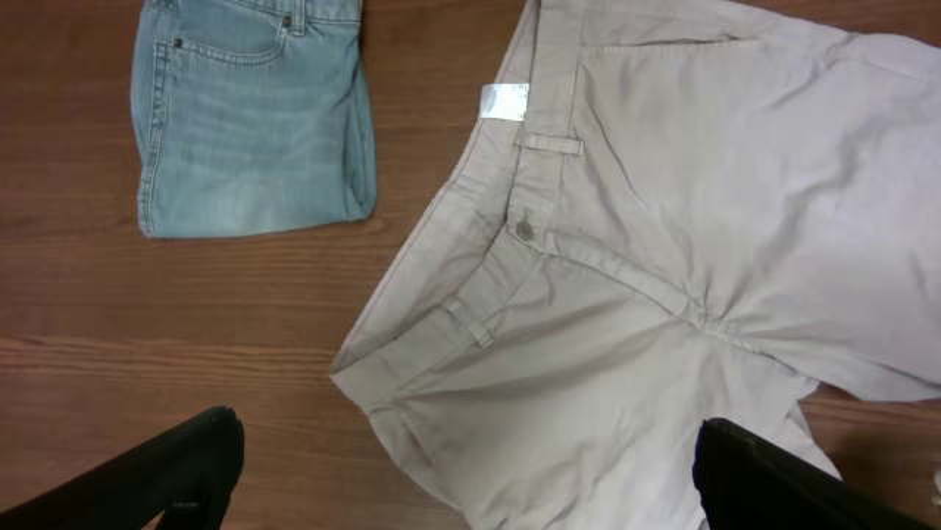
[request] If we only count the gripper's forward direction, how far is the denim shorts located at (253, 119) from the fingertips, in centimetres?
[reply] about 38.7 cm
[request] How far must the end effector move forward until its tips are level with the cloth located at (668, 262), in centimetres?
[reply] about 30.9 cm
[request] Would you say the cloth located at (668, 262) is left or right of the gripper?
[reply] right
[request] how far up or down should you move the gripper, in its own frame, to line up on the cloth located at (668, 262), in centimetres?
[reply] 11.0 cm down
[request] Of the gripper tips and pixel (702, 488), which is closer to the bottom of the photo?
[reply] pixel (702, 488)
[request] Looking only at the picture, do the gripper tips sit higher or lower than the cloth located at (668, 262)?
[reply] lower
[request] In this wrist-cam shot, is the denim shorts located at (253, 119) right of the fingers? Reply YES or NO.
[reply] NO
